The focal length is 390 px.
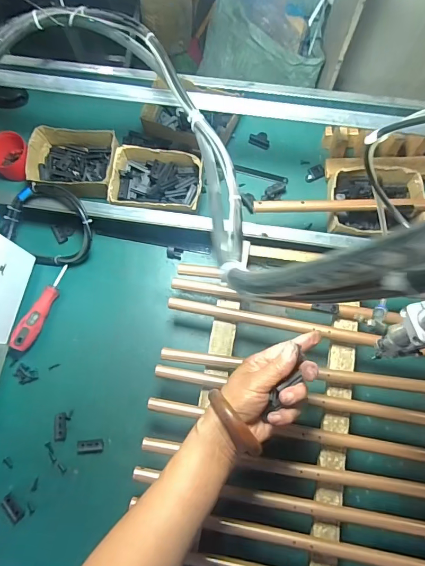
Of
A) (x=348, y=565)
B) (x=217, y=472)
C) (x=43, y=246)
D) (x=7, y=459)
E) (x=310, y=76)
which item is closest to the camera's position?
(x=217, y=472)

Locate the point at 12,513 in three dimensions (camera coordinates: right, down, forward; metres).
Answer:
(-0.275, 0.319, 0.532)

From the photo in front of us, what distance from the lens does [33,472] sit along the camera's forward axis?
1.795 ft

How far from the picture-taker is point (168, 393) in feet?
1.868

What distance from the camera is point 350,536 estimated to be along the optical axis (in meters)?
0.502

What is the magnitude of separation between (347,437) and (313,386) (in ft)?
0.238

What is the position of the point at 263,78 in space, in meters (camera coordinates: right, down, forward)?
(0.118, -0.472, 0.887)

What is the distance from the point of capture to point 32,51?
3.202 ft

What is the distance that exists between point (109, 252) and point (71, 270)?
67 mm

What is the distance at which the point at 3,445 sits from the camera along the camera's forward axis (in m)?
0.557

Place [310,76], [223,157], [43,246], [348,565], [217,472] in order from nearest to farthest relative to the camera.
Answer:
[217,472]
[223,157]
[348,565]
[43,246]
[310,76]

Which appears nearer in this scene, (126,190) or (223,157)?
(223,157)

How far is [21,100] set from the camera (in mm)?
697

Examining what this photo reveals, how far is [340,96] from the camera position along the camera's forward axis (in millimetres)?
661

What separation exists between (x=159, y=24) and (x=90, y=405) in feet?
4.681

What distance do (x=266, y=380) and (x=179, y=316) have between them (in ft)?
0.758

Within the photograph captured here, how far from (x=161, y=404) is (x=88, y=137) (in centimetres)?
43.9

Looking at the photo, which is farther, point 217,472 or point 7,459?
point 7,459

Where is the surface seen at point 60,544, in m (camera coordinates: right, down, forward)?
(-0.207, 0.356, 0.525)

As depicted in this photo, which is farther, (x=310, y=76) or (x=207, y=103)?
(x=310, y=76)

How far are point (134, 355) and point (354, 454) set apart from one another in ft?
1.127

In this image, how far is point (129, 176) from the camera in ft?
2.050

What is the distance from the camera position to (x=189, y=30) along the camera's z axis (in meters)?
1.586
